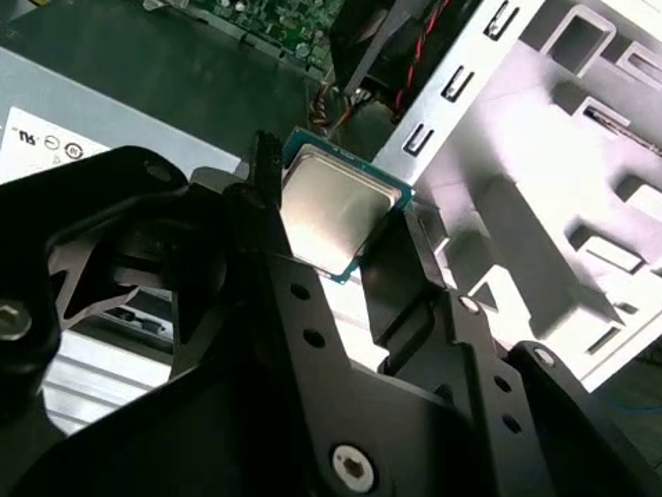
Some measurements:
What's the distance to the spot at (629, 28) from the camera position? A rough figure will do.
33 cm.
How far into the scene is the spot at (245, 299), counting from the camera? A rough figure will do.
9 cm.
i need the depth for the spot at (180, 162)
A rough figure will do.
20 cm.
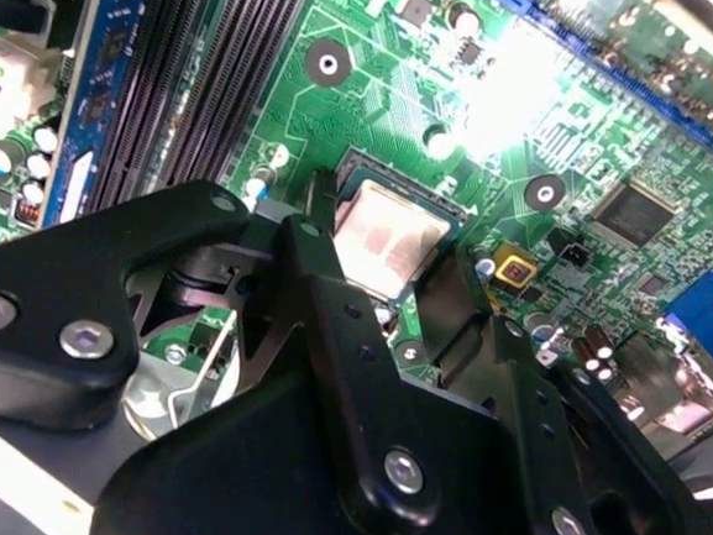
What's the distance to the spot at (136, 345) from the camera position? A rough figure will do.
7 cm.
How far into the scene is the spot at (625, 41), counting from the camera? A rough figure will do.
8 cm.
i need the depth for the spot at (378, 224)
A rough figure will do.
15 cm.
